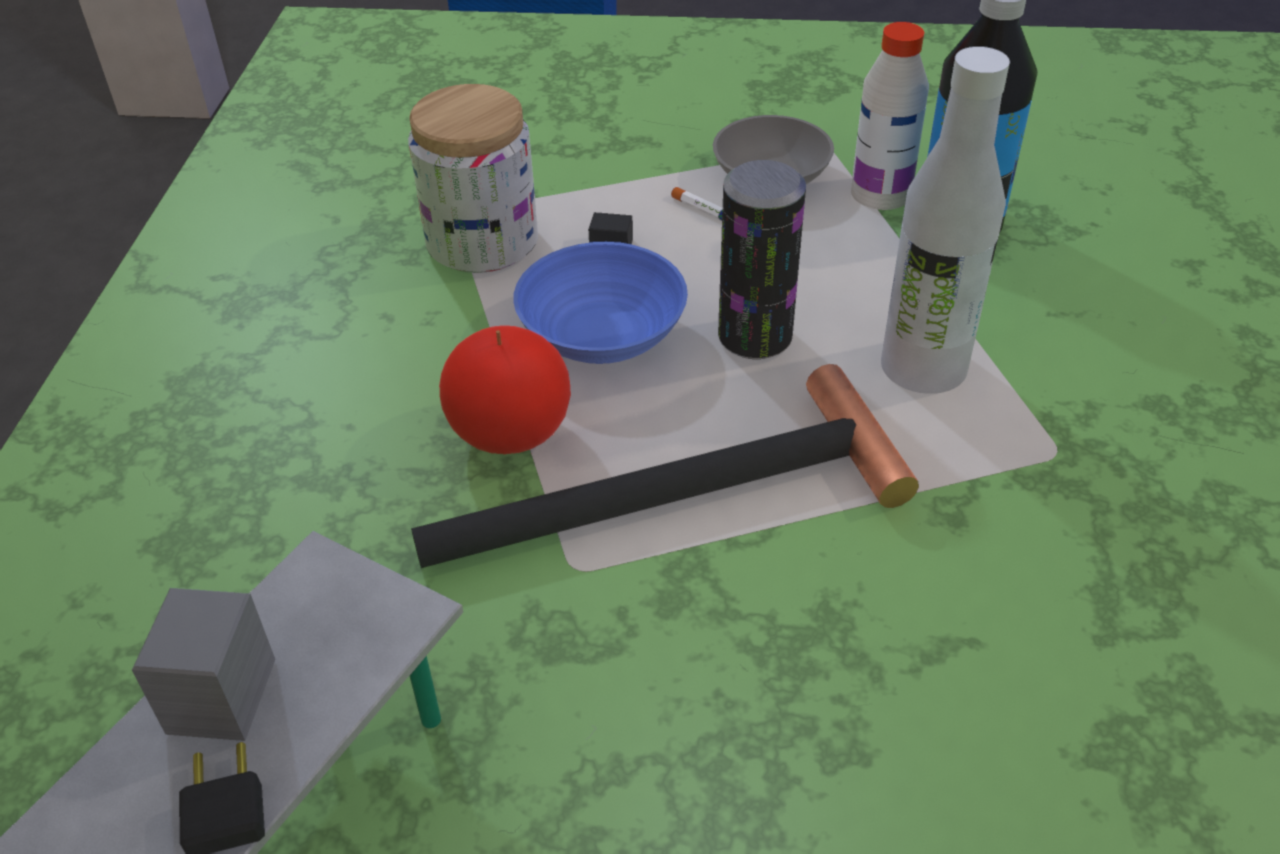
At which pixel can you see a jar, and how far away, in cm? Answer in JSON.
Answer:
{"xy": [473, 177], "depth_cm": 88.6}

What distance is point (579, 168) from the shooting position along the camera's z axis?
3.459 feet

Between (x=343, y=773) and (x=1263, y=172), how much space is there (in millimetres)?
867

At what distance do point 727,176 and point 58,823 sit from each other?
20.70 inches

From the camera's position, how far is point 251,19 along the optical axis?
313.7cm

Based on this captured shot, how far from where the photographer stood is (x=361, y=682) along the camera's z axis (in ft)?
1.966

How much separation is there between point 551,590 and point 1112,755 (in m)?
0.319

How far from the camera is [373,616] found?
0.627 metres

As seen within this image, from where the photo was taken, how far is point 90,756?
1.879ft

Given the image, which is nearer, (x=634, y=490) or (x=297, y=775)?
(x=297, y=775)

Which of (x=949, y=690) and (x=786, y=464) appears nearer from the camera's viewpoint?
(x=949, y=690)

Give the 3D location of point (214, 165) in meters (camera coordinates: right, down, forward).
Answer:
(-0.365, -0.224, 1.067)

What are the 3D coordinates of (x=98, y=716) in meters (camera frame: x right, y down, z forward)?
(-0.294, 0.157, 0.676)

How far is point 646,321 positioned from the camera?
90.0 centimetres

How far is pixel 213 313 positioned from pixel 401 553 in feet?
0.950

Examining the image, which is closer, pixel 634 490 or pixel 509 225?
pixel 634 490

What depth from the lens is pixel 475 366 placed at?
30.09 inches

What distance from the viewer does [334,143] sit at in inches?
42.88
